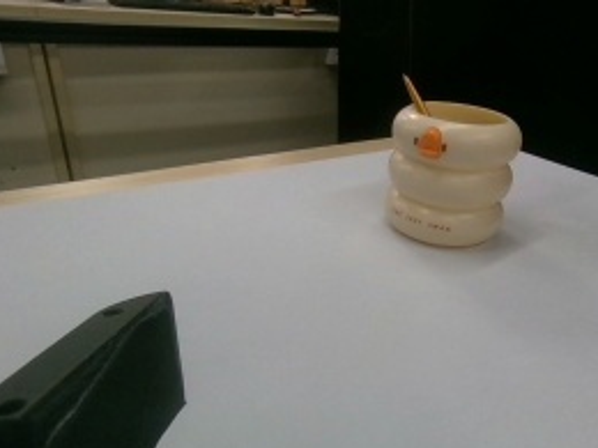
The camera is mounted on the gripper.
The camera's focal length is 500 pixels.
Across, is the cup seen at (458,143) bigger than 0.06 meters? Format: JSON
=> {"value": true}
How far does the camera sit from the cup seen at (458,143), in metres? Format: JSON
=> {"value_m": 0.36}
